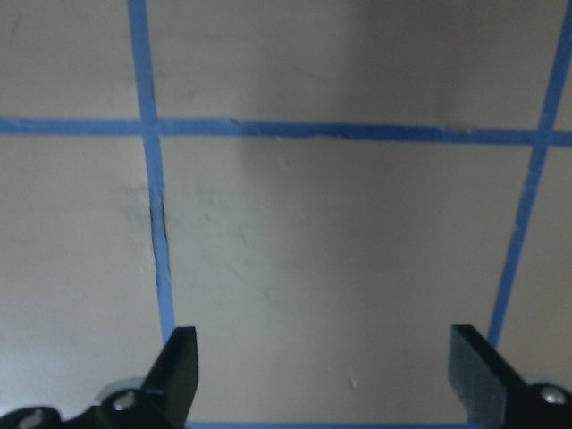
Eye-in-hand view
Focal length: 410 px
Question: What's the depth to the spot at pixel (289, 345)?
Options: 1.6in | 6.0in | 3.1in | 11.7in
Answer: 11.7in

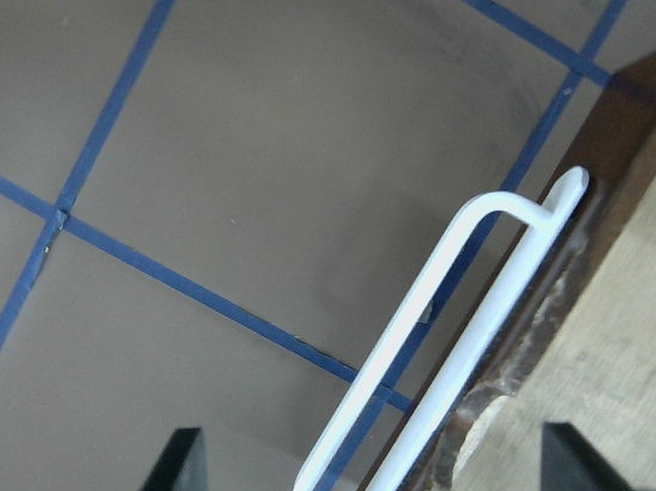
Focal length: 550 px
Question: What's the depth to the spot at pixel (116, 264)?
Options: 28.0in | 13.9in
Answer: 13.9in

